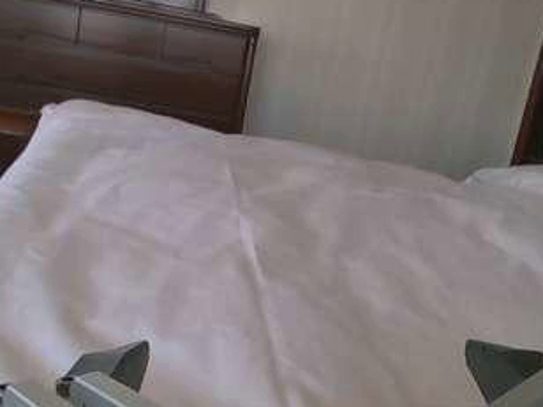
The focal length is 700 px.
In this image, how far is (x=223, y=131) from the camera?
10.163 feet

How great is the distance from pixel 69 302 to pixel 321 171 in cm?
76.0

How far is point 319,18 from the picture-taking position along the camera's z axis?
350.5cm

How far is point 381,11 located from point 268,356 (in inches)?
129.45

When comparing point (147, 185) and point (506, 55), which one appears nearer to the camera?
point (147, 185)

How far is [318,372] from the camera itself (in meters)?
0.48

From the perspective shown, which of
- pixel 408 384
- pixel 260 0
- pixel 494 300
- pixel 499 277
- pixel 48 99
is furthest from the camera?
pixel 260 0

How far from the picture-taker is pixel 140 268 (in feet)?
2.06

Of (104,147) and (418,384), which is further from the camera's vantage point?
(104,147)

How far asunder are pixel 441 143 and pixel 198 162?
2874 millimetres

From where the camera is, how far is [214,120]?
121.43 inches

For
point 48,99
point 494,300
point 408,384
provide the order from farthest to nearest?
1. point 48,99
2. point 494,300
3. point 408,384

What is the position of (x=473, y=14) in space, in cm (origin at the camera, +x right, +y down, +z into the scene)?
(105.5, -98.6, 361.1)

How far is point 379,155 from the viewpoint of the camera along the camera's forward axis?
373.0cm

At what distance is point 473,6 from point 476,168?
0.87 meters

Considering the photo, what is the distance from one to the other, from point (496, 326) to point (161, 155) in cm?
62.5

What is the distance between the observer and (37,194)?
0.83 meters

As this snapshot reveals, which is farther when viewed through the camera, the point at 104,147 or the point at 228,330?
the point at 104,147

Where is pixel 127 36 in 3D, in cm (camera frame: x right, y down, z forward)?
(-60.8, -71.0, 293.6)

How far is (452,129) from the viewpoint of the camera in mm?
3746

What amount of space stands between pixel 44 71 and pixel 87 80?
0.18 meters

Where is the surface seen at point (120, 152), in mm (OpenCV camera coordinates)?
(-239, -81, 1104)

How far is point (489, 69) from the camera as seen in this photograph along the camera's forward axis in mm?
3697
